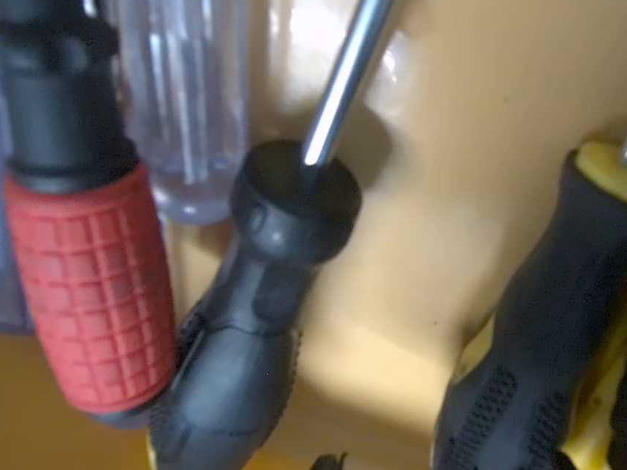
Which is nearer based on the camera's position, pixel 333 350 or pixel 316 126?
pixel 316 126

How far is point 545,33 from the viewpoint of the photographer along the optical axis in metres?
0.078

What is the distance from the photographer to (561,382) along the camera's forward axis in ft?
0.287

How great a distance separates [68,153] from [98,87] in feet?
0.033

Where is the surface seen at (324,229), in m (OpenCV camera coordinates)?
(0.003, -0.001, 0.091)

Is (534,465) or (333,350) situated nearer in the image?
(534,465)

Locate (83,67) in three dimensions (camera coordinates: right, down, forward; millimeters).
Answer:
(-30, -22, 76)

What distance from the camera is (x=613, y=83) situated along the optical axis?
78 mm

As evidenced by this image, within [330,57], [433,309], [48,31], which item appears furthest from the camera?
[433,309]

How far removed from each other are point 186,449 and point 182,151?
0.182 feet

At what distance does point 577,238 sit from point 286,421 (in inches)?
3.83

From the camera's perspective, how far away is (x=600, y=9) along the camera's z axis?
0.073 metres

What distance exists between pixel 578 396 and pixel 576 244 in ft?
0.105

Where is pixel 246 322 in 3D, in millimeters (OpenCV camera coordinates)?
(-12, 15, 100)

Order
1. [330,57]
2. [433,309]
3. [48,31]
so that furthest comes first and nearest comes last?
[433,309]
[330,57]
[48,31]

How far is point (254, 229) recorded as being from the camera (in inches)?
3.60

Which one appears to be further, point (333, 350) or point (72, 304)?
point (333, 350)

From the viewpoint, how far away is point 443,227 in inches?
4.11

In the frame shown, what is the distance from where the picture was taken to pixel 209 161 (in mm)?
104

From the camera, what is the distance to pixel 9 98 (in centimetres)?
7.8

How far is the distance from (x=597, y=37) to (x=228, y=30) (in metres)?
0.064

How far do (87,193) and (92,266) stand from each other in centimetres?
1.2

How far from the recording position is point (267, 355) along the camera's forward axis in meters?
0.103
